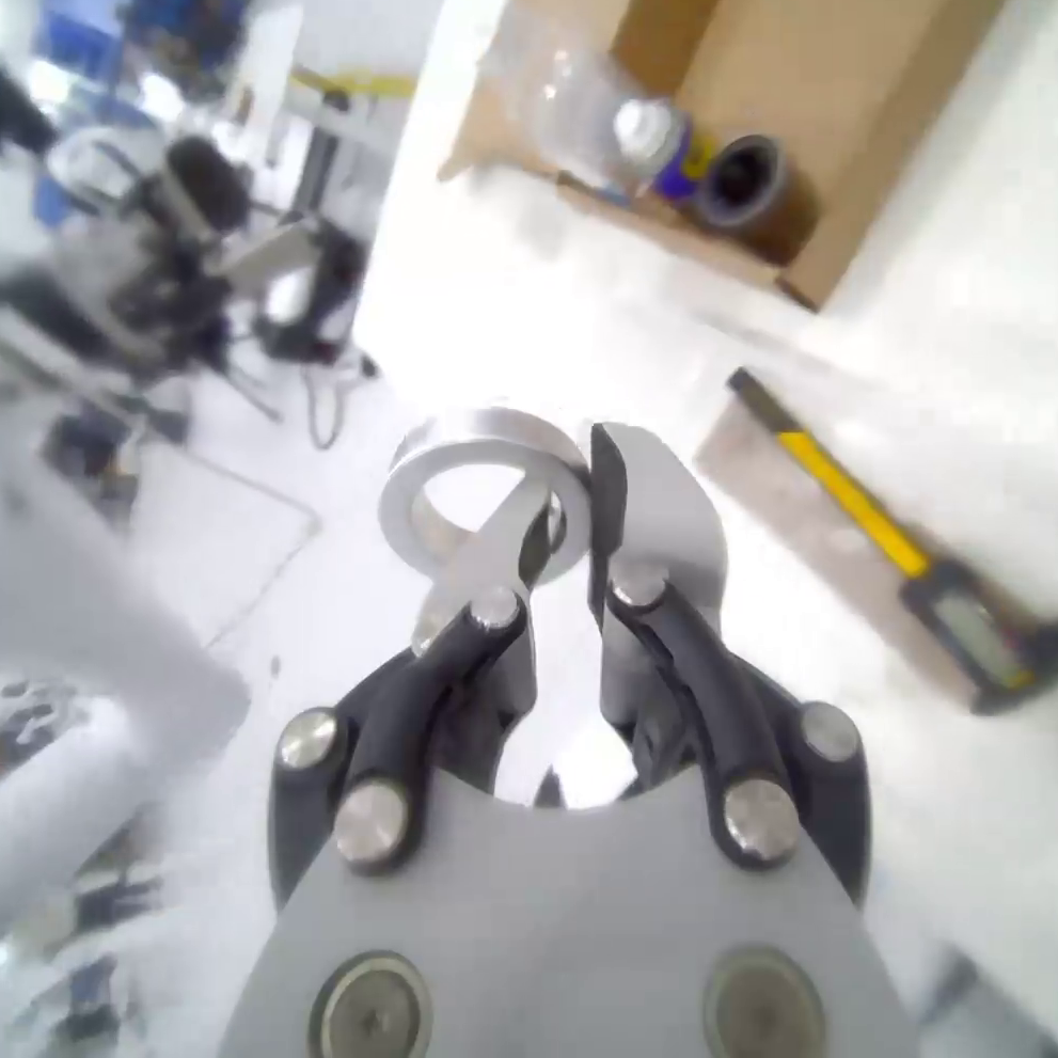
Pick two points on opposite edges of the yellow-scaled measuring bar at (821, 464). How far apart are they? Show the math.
Real size ~ 16.1 cm
Endpoints: (735, 374), (924, 573)
Size in the image = sqrt((924 - 735)**2 + (573 - 374)**2) = 274 px
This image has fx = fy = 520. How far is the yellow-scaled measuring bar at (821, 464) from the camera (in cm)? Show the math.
Depth = focal length * real size / size in the image = 520 * 16.1 / 274 = 30.6 cm
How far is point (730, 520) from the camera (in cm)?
35.1
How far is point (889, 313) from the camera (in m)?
0.288
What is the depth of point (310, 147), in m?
2.555
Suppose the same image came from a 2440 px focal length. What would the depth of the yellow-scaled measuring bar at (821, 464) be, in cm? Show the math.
Depth = focal length * real size / size in the image = 2440 * 16.1 / 274 = 143.4 cm
